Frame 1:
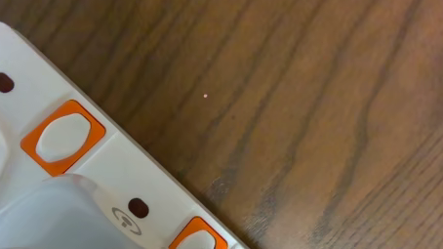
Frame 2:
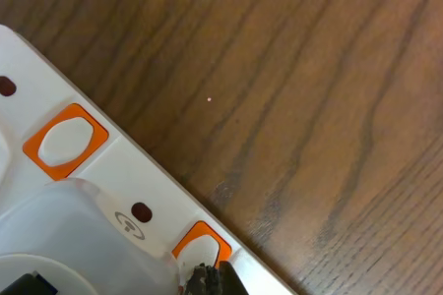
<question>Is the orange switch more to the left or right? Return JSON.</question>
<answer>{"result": "left"}</answer>
